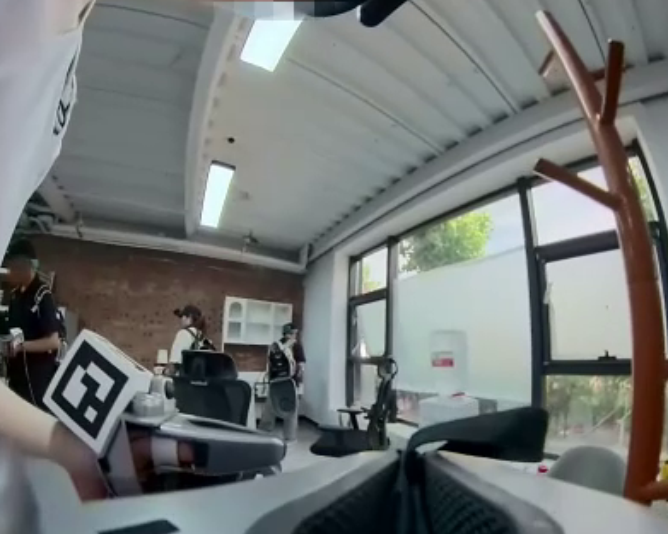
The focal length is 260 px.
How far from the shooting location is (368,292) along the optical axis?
3410mm

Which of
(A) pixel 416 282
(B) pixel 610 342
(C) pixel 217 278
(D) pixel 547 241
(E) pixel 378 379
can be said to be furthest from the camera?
(C) pixel 217 278

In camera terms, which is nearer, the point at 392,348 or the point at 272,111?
the point at 272,111

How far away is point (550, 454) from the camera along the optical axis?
3.267 ft

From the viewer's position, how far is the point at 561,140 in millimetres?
1294

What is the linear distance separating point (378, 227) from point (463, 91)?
1.711 metres

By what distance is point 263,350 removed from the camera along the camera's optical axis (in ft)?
12.930

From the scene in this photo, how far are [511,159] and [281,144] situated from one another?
1933 mm

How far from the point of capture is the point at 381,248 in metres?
3.361

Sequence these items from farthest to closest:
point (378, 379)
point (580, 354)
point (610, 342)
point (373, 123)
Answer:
point (378, 379) > point (373, 123) > point (580, 354) > point (610, 342)

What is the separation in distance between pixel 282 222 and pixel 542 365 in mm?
3536

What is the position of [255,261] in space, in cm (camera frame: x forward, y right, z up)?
(426.5, -124.1, 9.7)

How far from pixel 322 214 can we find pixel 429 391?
256.3cm

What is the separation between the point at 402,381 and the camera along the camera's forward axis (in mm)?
2532

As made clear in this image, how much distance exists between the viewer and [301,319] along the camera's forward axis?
4410 millimetres

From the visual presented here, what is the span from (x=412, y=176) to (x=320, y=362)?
273.6 cm

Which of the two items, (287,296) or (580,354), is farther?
(287,296)

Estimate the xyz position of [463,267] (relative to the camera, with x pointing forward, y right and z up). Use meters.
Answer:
(2.163, 1.169, 0.034)

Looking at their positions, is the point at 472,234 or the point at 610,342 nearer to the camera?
the point at 610,342

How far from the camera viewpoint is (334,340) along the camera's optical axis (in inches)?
137.61

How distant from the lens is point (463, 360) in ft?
4.584

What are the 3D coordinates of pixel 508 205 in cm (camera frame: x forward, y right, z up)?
(189.6, 144.3, 60.3)

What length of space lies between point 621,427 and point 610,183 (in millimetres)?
1821
